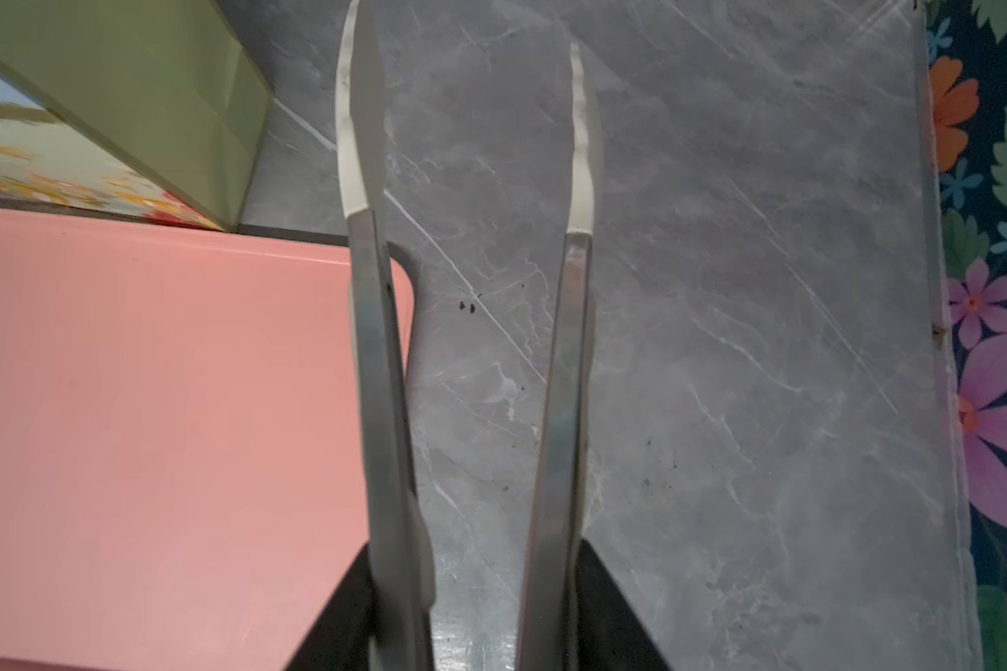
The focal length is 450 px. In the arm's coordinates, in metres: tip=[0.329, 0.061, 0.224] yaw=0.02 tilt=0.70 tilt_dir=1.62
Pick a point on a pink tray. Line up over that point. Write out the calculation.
Pink tray: at (82, 510)
Spot straight below the gripper: (476, 465)
Offset right in the image ≈ -0.255 m
Offset up in the image ≈ -0.025 m
Image right, in the arm's axes = (cos(yaw), sin(yaw)) = (cos(0.02), sin(0.02)) = (1.000, 0.020)
Image up, in the arm's axes = (-sin(yaw), cos(yaw)) = (-0.020, 1.000)
Move = offset right × image right + offset up × image up = -0.255 × (1.000, 0.020) + (-0.025) × (-0.020, 1.000) = (-0.255, -0.030) m
Target = tip + move = (0.329, 0.061) + (-0.255, -0.030) = (0.074, 0.031) m
Length of the move = √((-0.255)² + (-0.030)²) = 0.257 m
Already lined up (within 0.02 m)? 0.257 ≥ 0.02, so no
